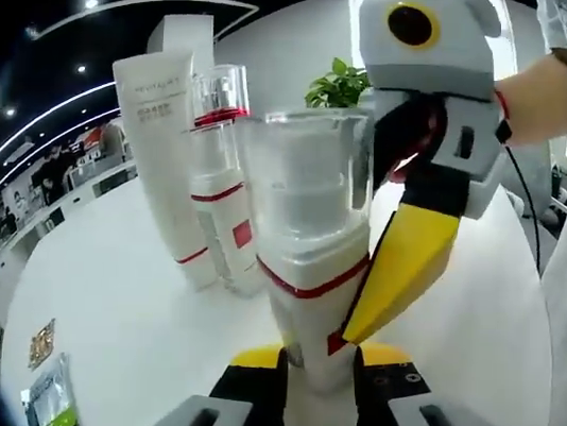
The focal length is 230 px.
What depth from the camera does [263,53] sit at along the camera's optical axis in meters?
2.214

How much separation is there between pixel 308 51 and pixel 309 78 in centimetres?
32.7

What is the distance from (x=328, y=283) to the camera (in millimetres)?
61

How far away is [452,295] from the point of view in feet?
0.400

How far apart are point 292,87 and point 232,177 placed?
2.504 m

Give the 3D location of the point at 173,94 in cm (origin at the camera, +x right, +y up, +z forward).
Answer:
(-7.7, 8.2, 12.5)

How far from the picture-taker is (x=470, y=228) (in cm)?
19.3

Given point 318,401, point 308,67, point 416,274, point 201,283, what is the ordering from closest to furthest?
point 416,274 < point 318,401 < point 201,283 < point 308,67

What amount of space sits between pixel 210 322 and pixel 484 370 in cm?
18.3

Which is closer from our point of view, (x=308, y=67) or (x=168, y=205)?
(x=168, y=205)

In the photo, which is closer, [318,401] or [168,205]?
[318,401]

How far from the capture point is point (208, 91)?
0.146 meters

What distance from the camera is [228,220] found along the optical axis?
5.31 inches

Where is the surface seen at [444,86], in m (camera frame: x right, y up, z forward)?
(0.081, 0.072, 0.083)

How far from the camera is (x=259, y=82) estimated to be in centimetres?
240.8

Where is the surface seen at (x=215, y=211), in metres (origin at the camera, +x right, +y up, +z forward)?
(-0.041, 0.001, 0.130)

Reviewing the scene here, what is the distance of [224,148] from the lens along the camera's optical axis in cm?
13.1

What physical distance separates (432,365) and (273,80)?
277.6 cm

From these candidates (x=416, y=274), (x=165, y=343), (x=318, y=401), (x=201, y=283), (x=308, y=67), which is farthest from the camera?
(x=308, y=67)

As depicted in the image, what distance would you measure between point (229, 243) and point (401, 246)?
0.105m

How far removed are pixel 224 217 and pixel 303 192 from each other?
0.088 meters

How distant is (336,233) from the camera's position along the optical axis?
0.194ft

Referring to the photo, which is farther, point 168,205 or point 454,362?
point 168,205
